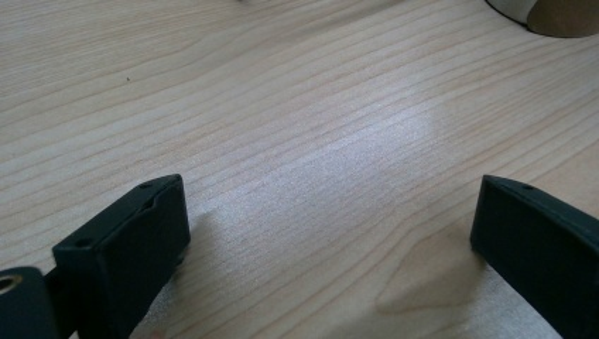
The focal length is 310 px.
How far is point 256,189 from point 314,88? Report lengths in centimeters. approx. 5.1 cm
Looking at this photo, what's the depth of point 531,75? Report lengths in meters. approx. 0.131 m
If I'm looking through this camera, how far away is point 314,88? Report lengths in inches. approx. 5.1 in
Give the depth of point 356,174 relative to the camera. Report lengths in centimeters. approx. 11.1 cm
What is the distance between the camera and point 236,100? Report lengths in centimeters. approx. 12.6 cm
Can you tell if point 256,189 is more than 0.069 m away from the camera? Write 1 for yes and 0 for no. 1
